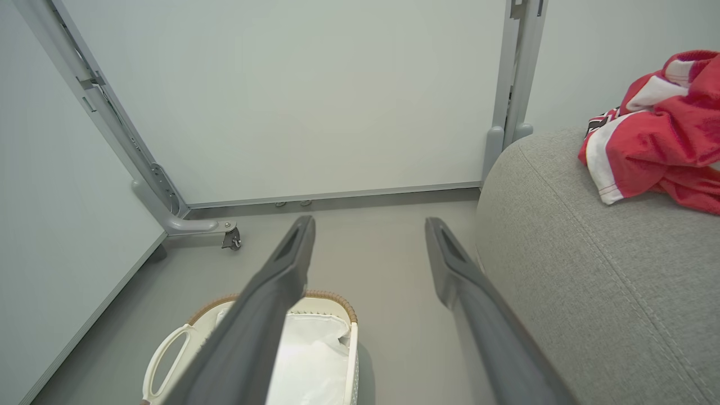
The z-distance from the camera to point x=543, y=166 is 0.36 m.
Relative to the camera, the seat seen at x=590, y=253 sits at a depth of 0.25 m.
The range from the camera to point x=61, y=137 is 0.55 m.
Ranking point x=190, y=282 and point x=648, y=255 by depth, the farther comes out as point x=190, y=282.
